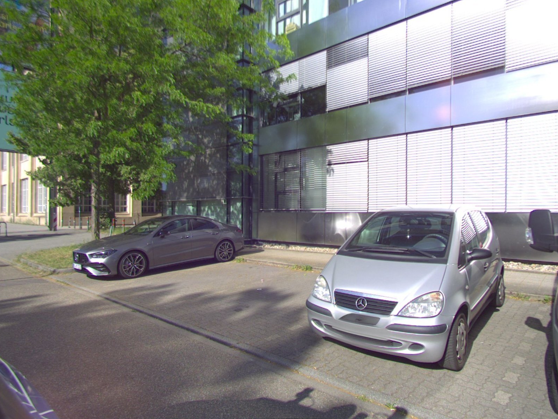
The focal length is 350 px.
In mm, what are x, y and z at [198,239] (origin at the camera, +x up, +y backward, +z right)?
(-794, -9636, -2199)

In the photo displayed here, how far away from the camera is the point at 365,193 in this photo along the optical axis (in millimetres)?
10805

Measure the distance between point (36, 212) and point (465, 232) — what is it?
4034 cm

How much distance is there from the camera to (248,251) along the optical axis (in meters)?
12.0

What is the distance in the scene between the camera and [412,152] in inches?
386

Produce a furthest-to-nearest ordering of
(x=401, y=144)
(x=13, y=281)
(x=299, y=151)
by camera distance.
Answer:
1. (x=299, y=151)
2. (x=401, y=144)
3. (x=13, y=281)

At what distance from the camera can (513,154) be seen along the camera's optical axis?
26.6 ft

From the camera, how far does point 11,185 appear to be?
43.8 meters

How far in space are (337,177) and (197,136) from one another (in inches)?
291

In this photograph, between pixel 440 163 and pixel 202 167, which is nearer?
pixel 440 163

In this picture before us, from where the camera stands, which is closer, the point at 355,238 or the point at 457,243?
the point at 457,243

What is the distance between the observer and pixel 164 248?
892cm

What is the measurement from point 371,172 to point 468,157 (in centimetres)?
277

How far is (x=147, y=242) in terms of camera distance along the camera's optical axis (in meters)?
8.65

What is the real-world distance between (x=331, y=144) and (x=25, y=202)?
3964 centimetres

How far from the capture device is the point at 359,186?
10.9 meters

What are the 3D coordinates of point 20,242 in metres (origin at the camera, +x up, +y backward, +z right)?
(-1.63, -18.13, -12.96)

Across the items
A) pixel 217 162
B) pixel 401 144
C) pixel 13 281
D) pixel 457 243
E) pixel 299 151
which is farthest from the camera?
pixel 217 162

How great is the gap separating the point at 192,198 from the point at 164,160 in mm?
6111

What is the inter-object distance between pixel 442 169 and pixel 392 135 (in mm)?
1846

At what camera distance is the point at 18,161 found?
39316mm

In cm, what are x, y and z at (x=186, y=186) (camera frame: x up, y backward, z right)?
(106, -1646, -431)

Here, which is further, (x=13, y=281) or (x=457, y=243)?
(x=13, y=281)
